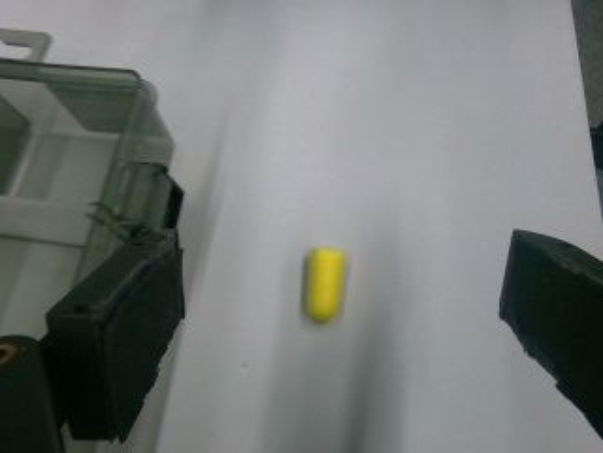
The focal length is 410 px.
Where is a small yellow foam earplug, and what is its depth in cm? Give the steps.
Position in the image: (323, 284)
Edges: (322, 321), (327, 248)
Size in pixels = sqrt((327 - 322)**2 + (321 - 248)**2) = 73 px
True size ~ 2.5 cm
Depth = focal length * true size / size in pixels = 410 * 2.5 / 73 = 14.0 cm
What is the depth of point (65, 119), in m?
0.160
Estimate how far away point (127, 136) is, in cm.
12.3
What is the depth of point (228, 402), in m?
0.135
